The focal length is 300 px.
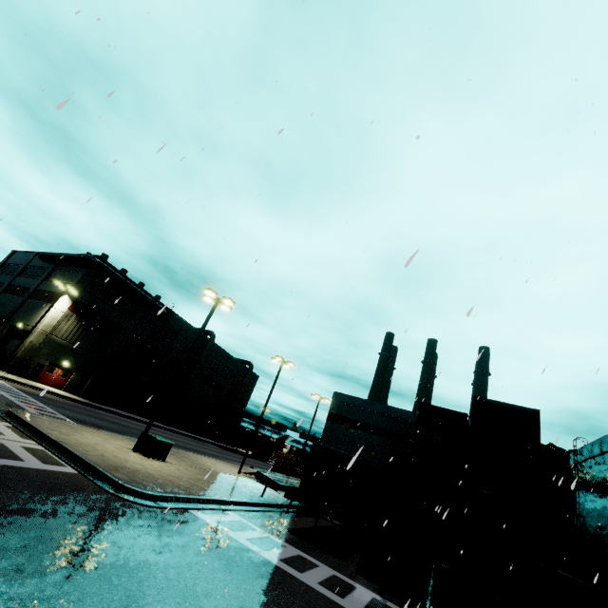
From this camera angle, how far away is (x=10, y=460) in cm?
921

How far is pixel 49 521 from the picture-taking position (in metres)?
6.67

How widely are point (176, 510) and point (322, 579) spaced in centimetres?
539

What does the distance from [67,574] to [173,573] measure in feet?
7.14

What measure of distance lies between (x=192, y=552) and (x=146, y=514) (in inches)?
90.1

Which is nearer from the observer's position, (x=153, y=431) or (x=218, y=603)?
(x=218, y=603)

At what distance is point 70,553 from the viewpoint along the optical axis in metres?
5.82

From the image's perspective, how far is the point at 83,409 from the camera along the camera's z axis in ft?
91.5

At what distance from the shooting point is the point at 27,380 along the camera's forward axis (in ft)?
101

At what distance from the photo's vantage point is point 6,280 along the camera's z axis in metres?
42.8

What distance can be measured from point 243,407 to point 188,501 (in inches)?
2148

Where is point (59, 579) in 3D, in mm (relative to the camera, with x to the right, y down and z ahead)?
(-4033, 4534, 5012)

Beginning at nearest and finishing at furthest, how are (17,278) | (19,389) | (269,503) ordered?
(269,503), (19,389), (17,278)

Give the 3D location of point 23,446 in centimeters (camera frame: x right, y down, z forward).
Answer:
(-1015, 514, 1099)

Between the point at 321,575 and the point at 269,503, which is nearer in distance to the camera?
the point at 321,575

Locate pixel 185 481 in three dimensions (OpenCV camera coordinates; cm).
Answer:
(-560, 839, 1439)

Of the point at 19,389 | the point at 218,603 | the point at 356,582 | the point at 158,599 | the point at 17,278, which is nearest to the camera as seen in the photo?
the point at 158,599

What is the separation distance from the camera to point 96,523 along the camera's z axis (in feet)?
24.2

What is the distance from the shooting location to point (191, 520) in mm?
10312

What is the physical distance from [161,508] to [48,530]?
450 centimetres

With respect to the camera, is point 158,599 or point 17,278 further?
point 17,278

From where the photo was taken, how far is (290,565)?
32.1ft

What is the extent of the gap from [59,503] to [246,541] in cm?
586
